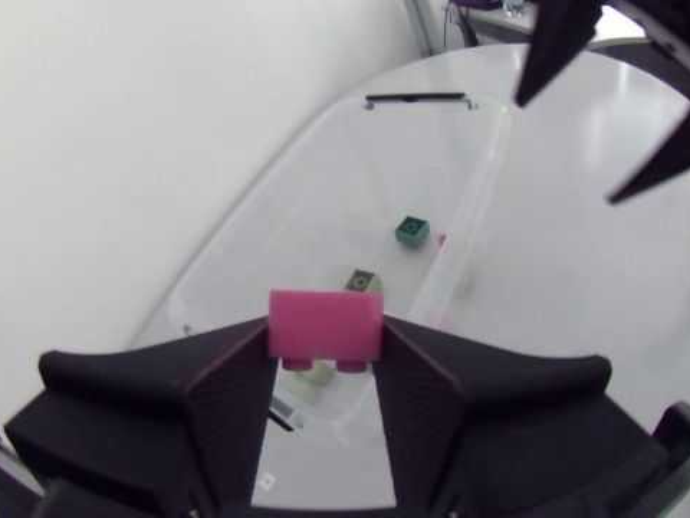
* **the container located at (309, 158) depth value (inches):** 12.3
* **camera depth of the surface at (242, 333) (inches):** 3.1
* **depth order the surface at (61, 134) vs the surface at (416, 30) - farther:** surface at (416, 30)
